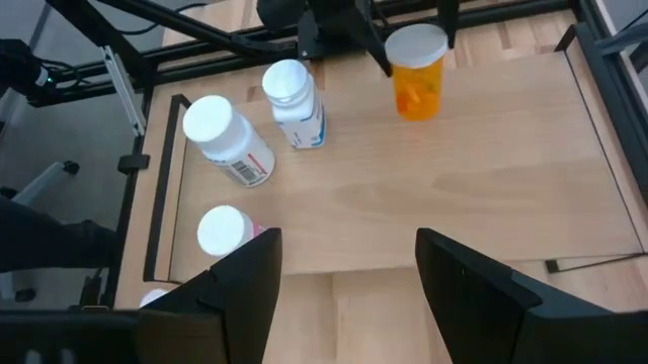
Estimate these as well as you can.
Does the orange bottle surpass 50 millimeters in width?
no

Guess how far the orange bottle is from the lens.
The depth is 242 millimeters.

